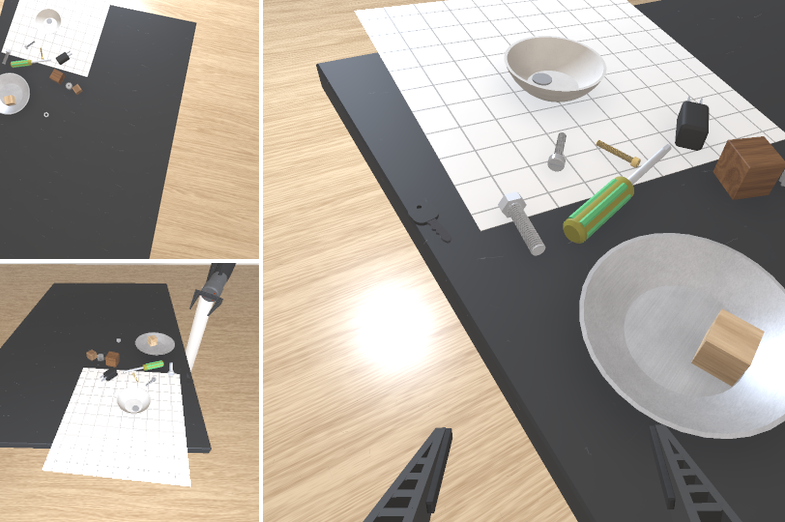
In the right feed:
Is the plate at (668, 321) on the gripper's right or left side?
Right

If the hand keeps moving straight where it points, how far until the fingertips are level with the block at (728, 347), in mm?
133 mm

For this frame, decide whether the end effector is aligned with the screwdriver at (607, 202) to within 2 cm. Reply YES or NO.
NO

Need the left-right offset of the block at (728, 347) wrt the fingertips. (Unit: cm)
Right: 11.1 cm

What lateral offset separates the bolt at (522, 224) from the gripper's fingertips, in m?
Left: 0.021 m

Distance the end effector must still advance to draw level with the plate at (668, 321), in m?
0.177 m

